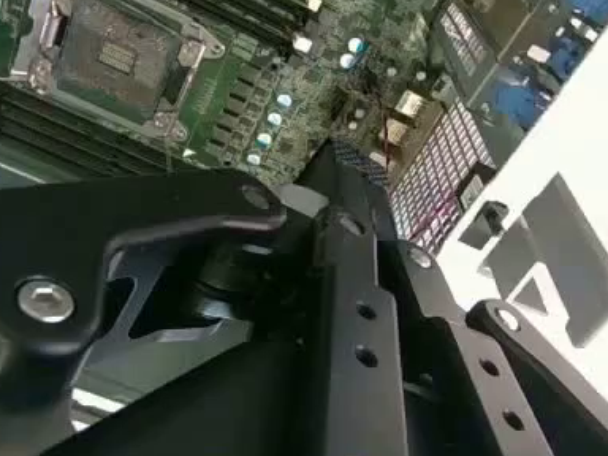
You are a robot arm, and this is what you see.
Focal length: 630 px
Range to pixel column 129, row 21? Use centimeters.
32.9

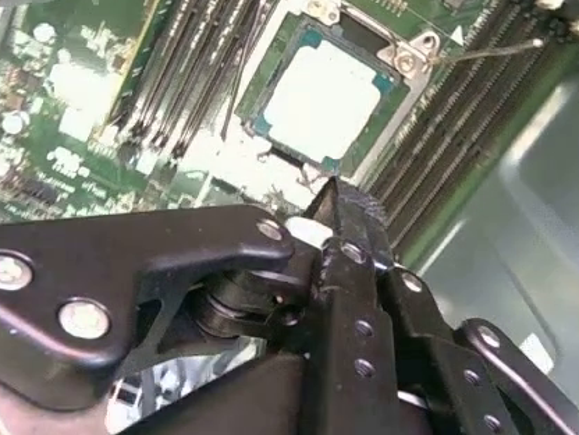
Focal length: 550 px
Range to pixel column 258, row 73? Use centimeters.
25.6

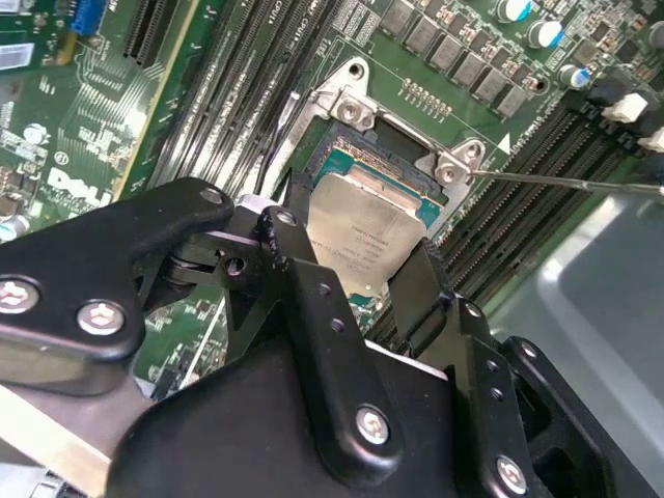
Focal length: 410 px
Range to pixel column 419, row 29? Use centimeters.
13.6

